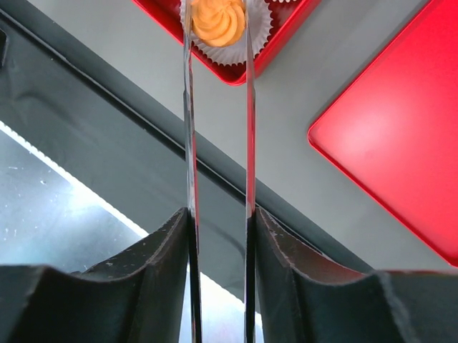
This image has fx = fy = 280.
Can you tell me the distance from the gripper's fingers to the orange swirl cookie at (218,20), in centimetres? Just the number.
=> 10.8
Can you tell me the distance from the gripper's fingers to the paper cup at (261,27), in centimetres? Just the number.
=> 14.7
